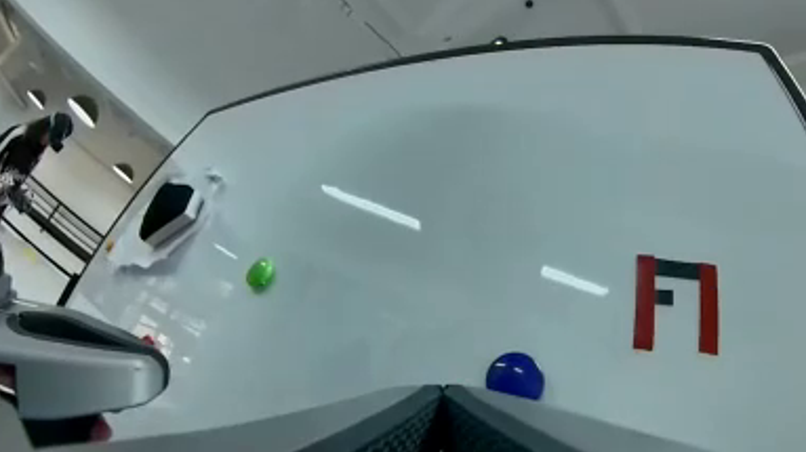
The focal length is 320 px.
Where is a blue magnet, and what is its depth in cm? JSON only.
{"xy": [514, 375], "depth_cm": 15.2}
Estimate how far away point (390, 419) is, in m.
0.07
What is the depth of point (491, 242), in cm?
21.5
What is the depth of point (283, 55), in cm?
256.7
